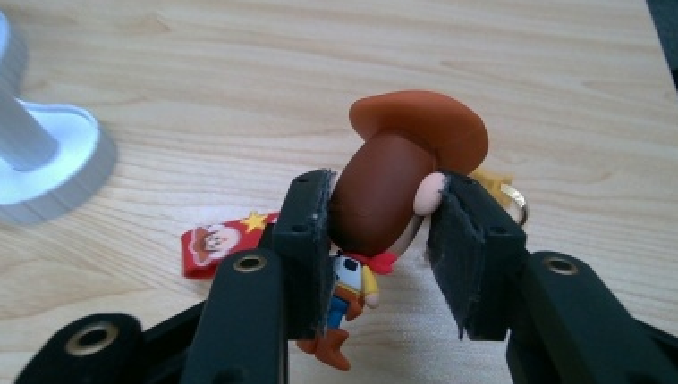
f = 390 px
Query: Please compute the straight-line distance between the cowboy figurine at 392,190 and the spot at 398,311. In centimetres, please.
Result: 6.4
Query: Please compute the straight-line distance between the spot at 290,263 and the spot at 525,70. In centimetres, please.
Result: 19.4
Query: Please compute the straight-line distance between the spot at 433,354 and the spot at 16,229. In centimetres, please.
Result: 17.9
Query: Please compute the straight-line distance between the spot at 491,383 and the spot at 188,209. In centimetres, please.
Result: 13.5
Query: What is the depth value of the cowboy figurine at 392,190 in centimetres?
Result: 9.5
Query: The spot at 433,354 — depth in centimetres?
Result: 13.2
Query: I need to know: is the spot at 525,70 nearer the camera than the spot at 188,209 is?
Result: no
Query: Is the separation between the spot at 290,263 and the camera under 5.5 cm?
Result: no
